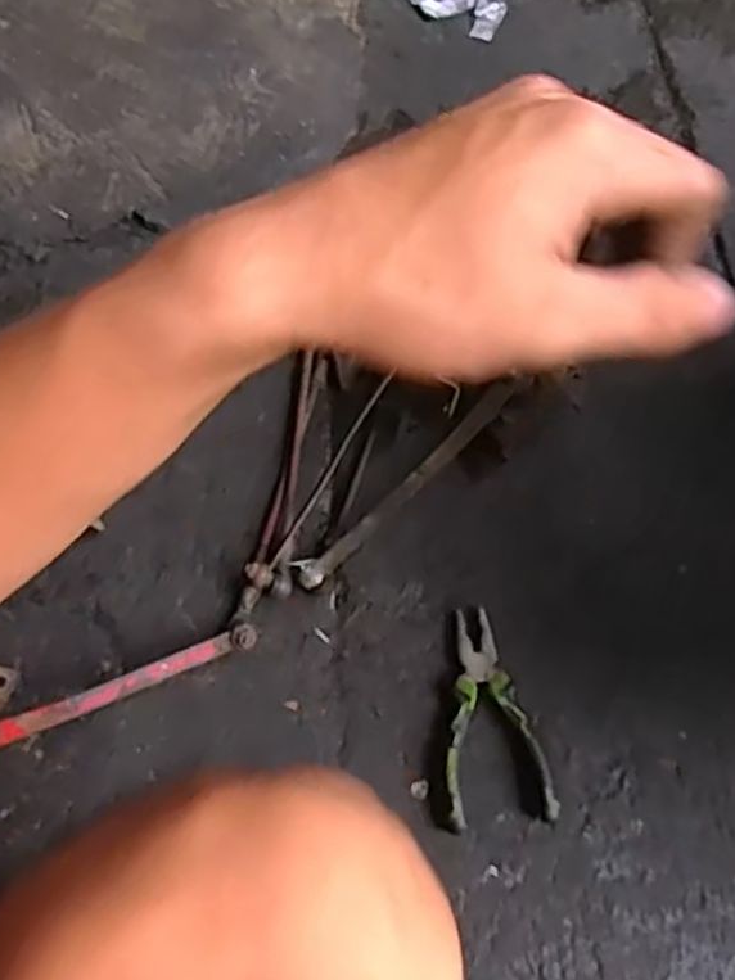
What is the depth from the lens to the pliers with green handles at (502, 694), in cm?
63.5
